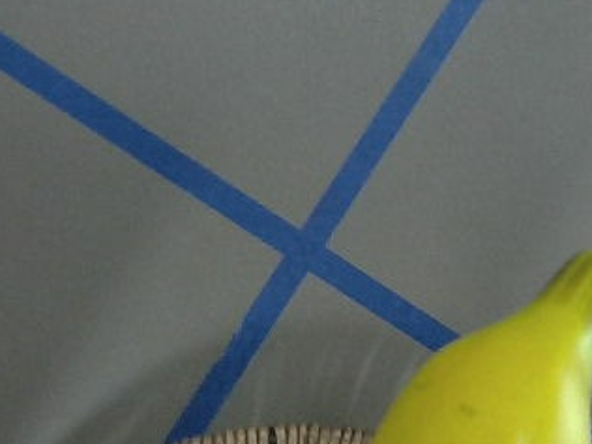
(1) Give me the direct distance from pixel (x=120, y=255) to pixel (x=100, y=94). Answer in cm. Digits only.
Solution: 5.3
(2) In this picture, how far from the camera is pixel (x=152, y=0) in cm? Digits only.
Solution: 28.8
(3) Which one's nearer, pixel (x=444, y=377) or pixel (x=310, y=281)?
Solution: pixel (x=444, y=377)
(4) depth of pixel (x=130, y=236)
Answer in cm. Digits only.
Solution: 29.1
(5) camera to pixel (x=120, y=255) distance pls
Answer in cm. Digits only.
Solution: 29.0
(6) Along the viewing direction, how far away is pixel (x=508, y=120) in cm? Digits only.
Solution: 30.5
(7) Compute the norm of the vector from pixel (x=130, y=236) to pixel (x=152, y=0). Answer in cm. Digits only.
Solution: 7.8
